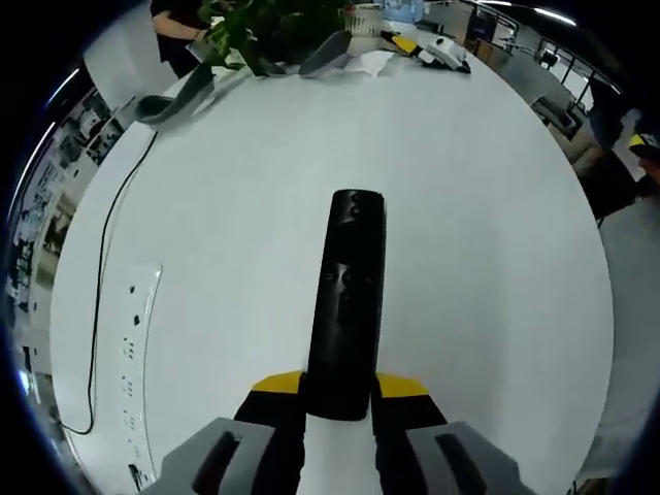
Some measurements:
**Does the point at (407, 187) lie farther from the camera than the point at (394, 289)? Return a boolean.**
True

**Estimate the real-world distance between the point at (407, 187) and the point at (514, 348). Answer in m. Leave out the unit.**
0.163

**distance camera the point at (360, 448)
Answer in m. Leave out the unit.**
0.108

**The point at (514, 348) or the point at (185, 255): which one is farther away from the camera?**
point at (185, 255)

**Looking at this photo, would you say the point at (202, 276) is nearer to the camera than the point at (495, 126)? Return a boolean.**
True

